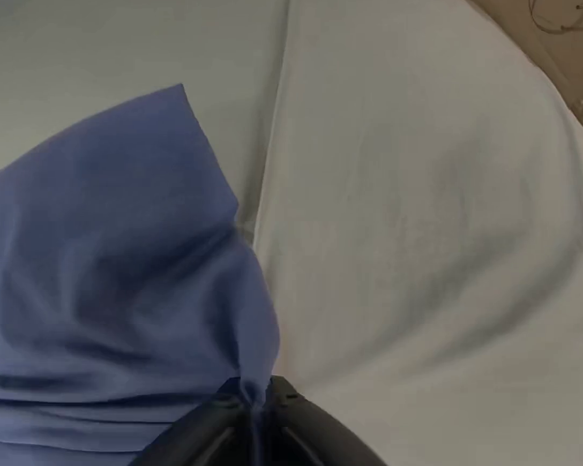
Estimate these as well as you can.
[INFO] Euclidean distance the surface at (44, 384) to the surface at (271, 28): 26.9 centimetres.
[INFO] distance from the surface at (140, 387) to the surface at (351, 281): 9.7 centimetres.
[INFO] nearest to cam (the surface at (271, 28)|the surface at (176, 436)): The surface at (176, 436).
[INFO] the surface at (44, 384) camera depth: 8.9 centimetres.
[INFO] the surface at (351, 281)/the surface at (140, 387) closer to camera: The surface at (140, 387).
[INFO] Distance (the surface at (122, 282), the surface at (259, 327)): 6.2 centimetres.
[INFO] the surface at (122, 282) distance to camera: 11.5 centimetres.
